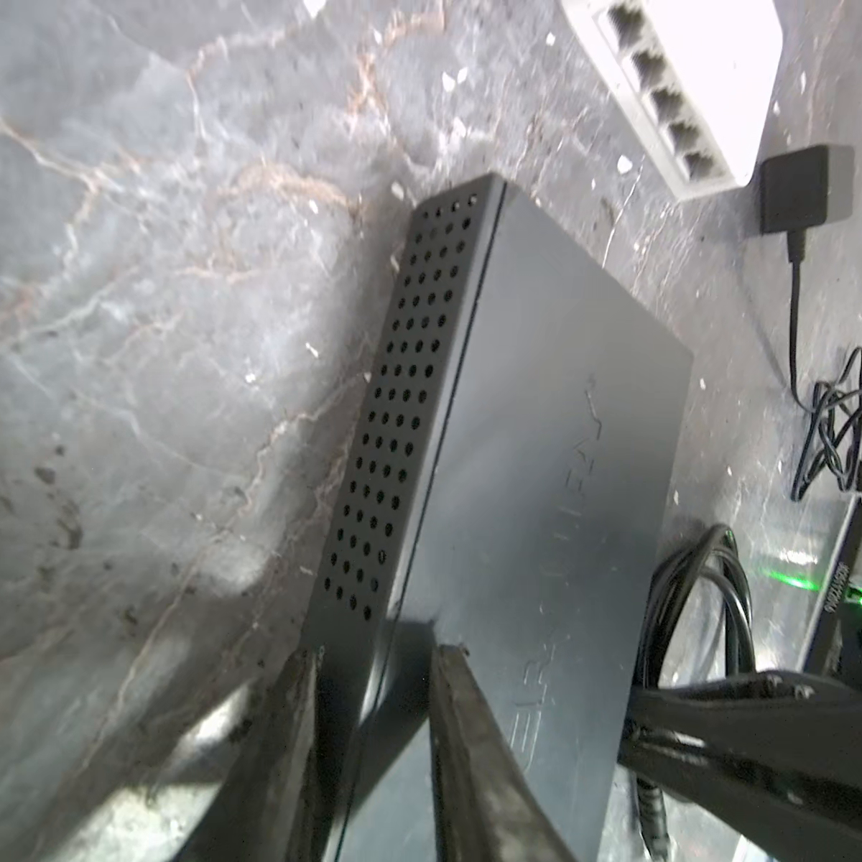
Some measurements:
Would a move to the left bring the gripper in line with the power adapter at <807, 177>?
No
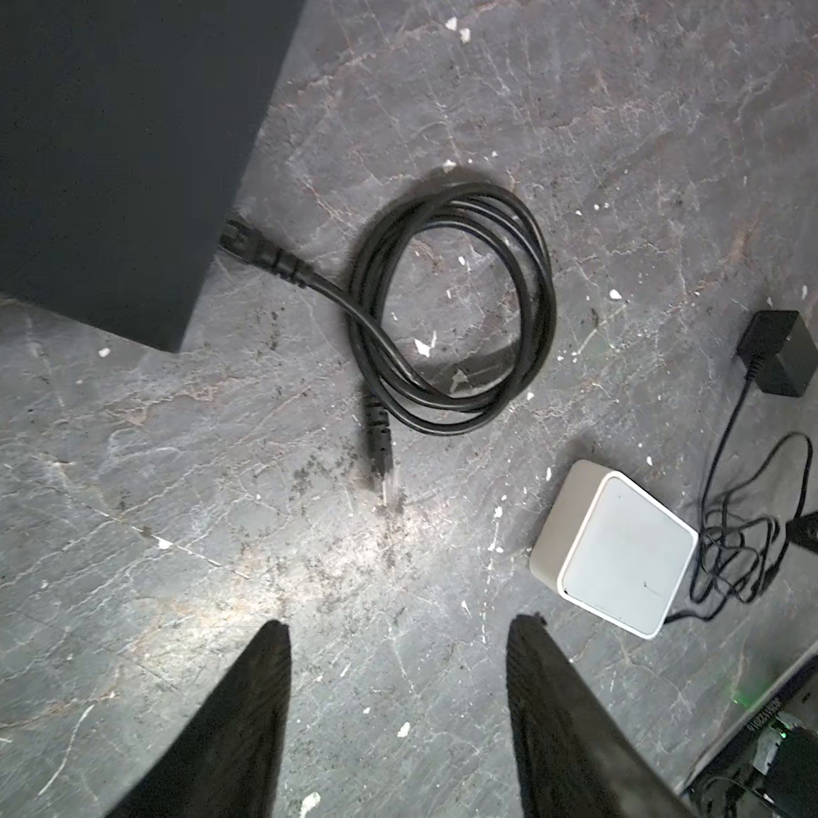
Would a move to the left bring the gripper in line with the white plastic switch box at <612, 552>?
No
